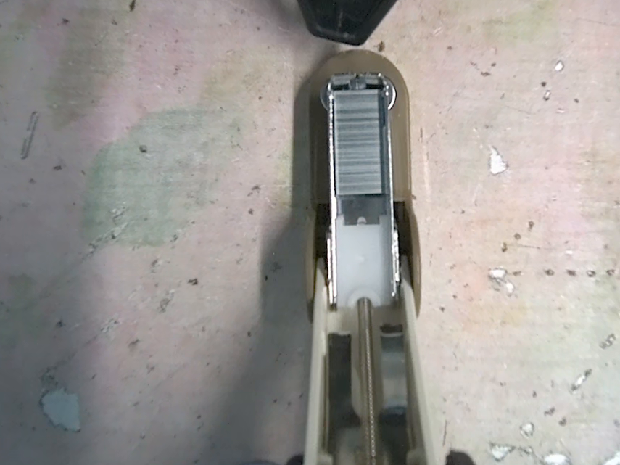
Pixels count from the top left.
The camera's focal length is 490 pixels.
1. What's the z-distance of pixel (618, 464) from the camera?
The camera sees pixel (618, 464) at a depth of 0.135 m.
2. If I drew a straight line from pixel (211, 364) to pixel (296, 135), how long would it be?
Going straight from pixel (211, 364) to pixel (296, 135) covers 0.064 m.
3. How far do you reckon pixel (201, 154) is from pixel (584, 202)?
Pixel (201, 154) and pixel (584, 202) are 0.110 m apart.
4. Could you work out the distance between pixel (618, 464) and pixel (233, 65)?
Measured in 3D, the distance from pixel (618, 464) to pixel (233, 65) is 0.153 m.
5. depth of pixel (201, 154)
In this image, the depth of pixel (201, 154) is roughly 0.141 m.
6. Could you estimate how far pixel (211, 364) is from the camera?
Pixel (211, 364) appears at a camera distance of 0.145 m.
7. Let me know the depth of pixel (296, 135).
In this image, the depth of pixel (296, 135) is roughly 0.138 m.
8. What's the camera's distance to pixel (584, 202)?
Pixel (584, 202) lies at roughly 0.130 m from the camera.
